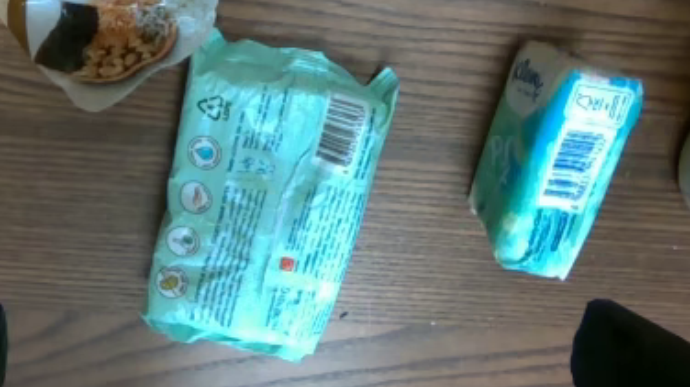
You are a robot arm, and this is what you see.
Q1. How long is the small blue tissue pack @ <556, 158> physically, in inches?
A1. 2.9in.

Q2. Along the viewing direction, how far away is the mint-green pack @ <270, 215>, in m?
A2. 0.229m.

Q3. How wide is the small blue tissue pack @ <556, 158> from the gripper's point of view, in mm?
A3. 48mm.

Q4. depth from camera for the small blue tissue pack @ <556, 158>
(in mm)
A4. 195mm.

